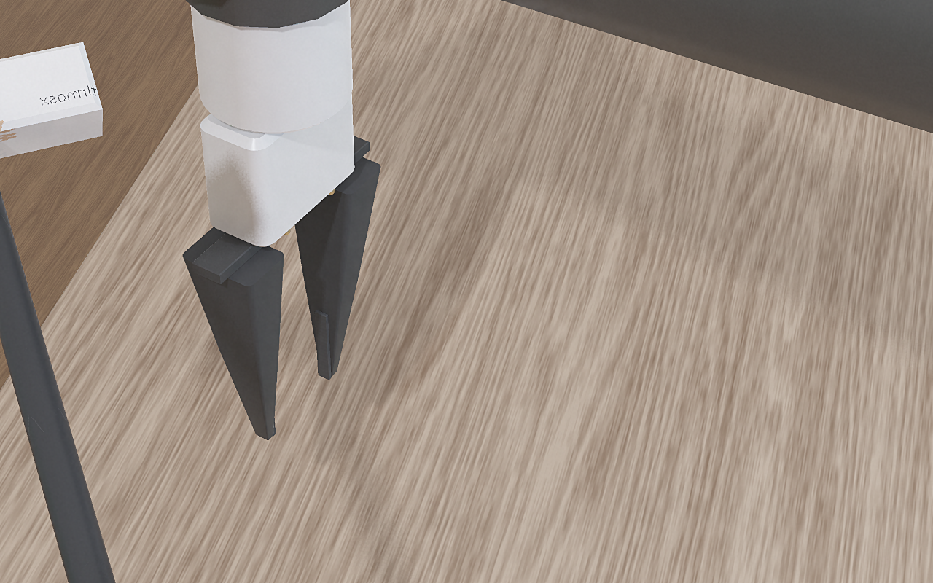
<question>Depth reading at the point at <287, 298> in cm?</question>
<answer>The point at <287, 298> sits 121 centimetres from the camera.</answer>
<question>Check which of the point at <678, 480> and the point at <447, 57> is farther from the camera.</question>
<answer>Of the two, the point at <678, 480> and the point at <447, 57>, the farther is the point at <447, 57>.</answer>
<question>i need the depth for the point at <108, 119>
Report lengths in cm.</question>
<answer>The camera is separated from the point at <108, 119> by 271 centimetres.</answer>
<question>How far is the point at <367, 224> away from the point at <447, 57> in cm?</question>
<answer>The point at <447, 57> lies at a distance from the point at <367, 224> of about 51 centimetres.</answer>
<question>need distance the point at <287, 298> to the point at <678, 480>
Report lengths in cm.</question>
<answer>distance from the point at <287, 298> to the point at <678, 480> is roughly 28 centimetres</answer>
